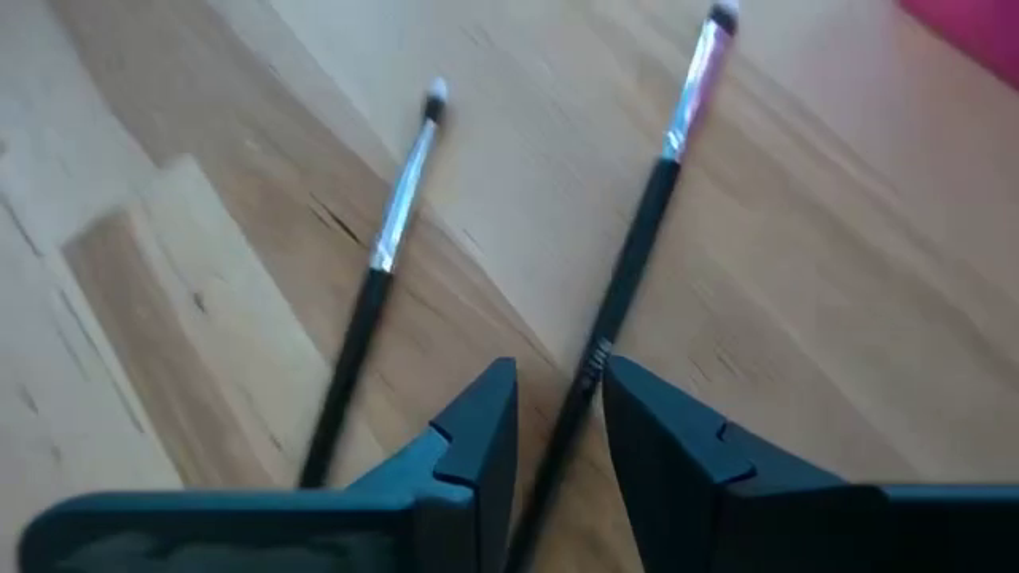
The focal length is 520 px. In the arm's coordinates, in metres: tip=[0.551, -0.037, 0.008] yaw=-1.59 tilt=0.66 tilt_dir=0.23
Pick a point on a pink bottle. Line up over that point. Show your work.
Pink bottle: pixel (992, 26)
Where the gripper would land: (572, 376)
Error right in the picture ≈ 0.098 m
Error up in the picture ≈ 0.079 m
Picture right, in the arm's axes = (cos(yaw), sin(yaw)) = (cos(-1.59), sin(-1.59)) = (-0.019, -1.000)
Picture up, in the arm's axes = (-sin(yaw), cos(yaw)) = (1.000, -0.019)
Move = error right * picture right + error up * picture up = 0.098 * (-0.019, -1.000) + 0.079 * (1.000, -0.019) = (0.077, -0.100) m
New position = tip + move = (0.551, -0.037) + (0.077, -0.100) = (0.628, -0.137) m
Distance to move = sqrt(0.077^2 + (-0.100)^2) = 0.126 m
Lined up already (within 0.02 m)? 0.126 >= 0.02, so no
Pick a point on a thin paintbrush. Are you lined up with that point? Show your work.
Thin paintbrush: pixel (376, 284)
Where the gripper would land: (572, 376)
Error right in the picture ≈ -0.046 m
Error up in the picture ≈ 0.023 m
Picture right, in the arm's axes = (cos(yaw), sin(yaw)) = (cos(-1.59), sin(-1.59)) = (-0.019, -1.000)
Picture up, in the arm's axes = (-sin(yaw), cos(yaw)) = (1.000, -0.019)
Move = error right * picture right + error up * picture up = -0.046 * (-0.019, -1.000) + 0.023 * (1.000, -0.019) = (0.024, 0.046) m
New position = tip + move = (0.551, -0.037) + (0.024, 0.046) = (0.575, 0.009) m
Distance to move = sqrt(0.024^2 + 0.046^2) = 0.052 m
Lined up (within 0.02 m)? 0.052 >= 0.02, so no
